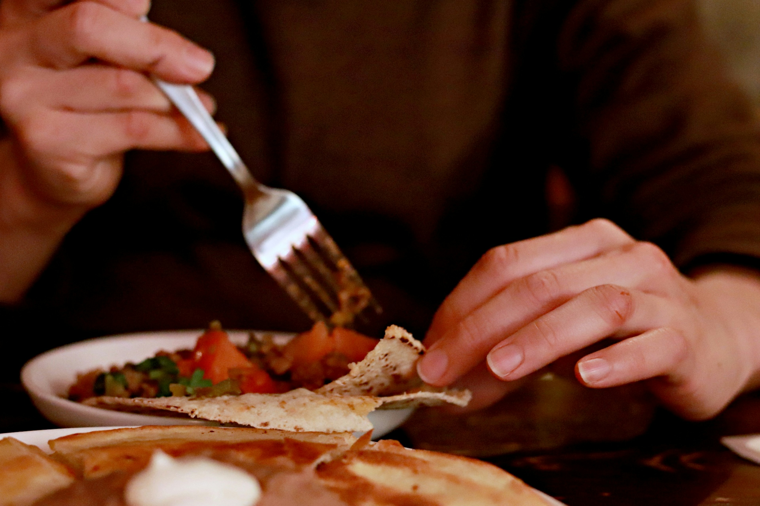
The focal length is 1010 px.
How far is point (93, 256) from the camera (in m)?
0.59
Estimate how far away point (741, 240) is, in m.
0.47
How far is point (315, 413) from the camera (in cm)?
31.8
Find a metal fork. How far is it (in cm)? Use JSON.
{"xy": [283, 231], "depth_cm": 46.6}
